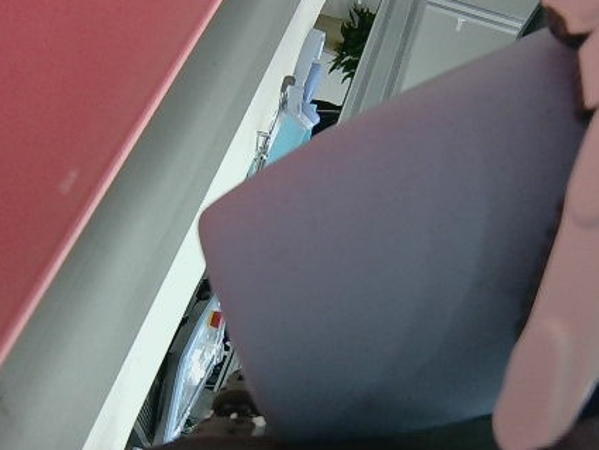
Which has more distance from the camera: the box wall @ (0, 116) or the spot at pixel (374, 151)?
box wall @ (0, 116)
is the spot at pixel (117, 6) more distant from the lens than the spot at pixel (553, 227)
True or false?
true
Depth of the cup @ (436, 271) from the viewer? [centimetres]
10.2
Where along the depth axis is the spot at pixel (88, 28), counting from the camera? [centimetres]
28.7
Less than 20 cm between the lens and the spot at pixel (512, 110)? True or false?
true
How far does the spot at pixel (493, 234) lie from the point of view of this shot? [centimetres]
10.2
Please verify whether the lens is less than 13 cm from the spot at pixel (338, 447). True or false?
true
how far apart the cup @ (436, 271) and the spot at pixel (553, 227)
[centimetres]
1.9
